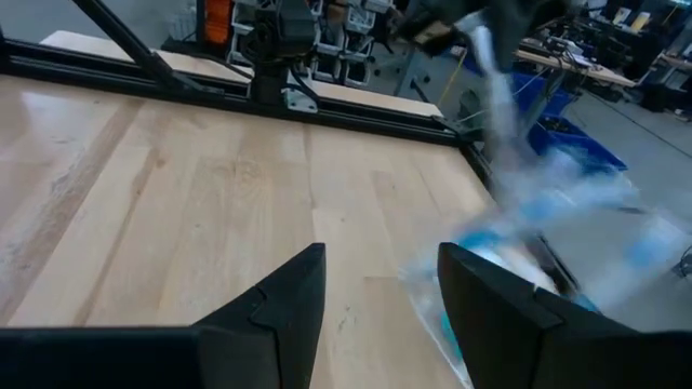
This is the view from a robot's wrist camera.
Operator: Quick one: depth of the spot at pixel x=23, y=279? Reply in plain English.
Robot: The camera is 27.4 centimetres from the spot at pixel x=23, y=279.
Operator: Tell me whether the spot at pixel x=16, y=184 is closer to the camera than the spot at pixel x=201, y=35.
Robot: yes
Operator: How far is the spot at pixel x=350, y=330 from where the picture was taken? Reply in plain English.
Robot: Roughly 31.8 centimetres.
